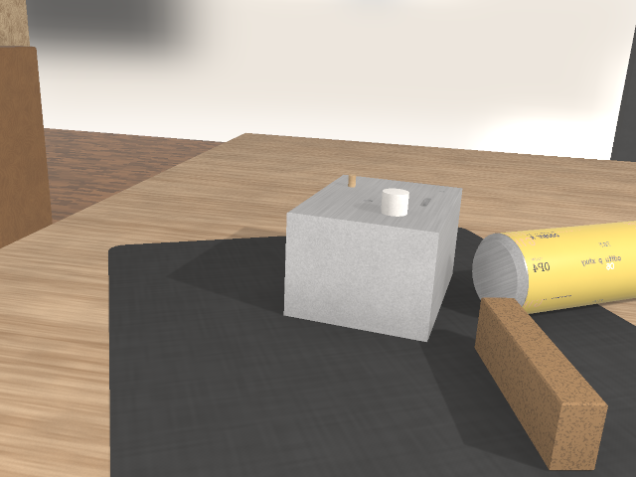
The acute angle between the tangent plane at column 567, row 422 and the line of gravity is 0 deg.
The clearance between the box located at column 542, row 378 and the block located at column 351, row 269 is 3 centimetres.
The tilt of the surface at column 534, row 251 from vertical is 51 deg.
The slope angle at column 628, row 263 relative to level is 70 deg.
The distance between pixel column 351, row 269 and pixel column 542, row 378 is 13 centimetres.
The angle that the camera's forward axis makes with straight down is 72 deg.
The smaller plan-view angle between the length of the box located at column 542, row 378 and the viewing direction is 4 deg.
